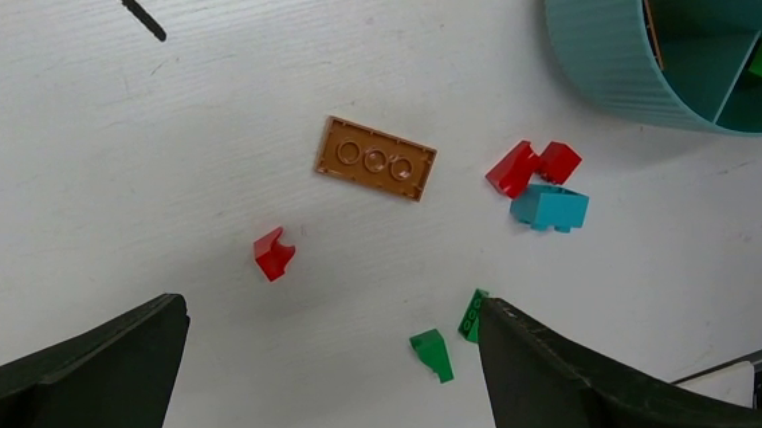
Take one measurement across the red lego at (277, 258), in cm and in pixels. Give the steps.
Physical size ≈ 2.3 cm
Opposite edges: (264, 237), (285, 270)
Size in pixels = sqrt((285 - 264)^2 + (270 - 237)^2) = 39 px
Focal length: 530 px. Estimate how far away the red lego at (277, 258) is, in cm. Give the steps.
Distance = focal length * physical size / size in pixels = 530 * 2.3 / 39 = 31.3 cm
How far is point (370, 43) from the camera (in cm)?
28.8
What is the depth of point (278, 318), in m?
0.327
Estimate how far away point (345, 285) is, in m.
0.328
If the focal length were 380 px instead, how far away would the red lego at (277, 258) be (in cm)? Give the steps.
Distance = focal length * physical size / size in pixels = 380 * 2.3 / 39 = 22.4 cm
